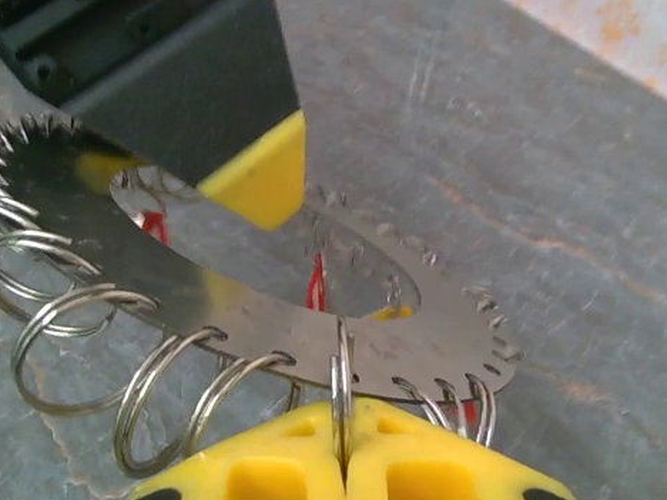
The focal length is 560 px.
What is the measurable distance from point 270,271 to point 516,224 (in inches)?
6.99

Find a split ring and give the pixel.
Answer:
[341,375]

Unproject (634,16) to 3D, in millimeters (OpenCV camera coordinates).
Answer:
(323, -250, 570)

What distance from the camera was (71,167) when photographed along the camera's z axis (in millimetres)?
150

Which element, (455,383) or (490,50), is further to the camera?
(490,50)

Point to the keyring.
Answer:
(245,295)

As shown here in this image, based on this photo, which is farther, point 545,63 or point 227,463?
point 545,63

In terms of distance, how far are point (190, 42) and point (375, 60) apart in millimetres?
437

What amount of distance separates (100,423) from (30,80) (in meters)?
0.184

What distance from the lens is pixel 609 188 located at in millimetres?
430

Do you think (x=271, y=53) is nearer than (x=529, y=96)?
Yes

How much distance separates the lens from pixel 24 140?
0.149 metres

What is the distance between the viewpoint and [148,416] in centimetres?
26.7

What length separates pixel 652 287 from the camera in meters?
0.358

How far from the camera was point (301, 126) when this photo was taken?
0.150 m

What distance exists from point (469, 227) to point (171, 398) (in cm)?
22.1

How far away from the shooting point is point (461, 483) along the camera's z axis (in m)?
0.071

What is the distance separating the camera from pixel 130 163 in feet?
0.548

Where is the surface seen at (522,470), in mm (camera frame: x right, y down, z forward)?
(23, 27, 69)
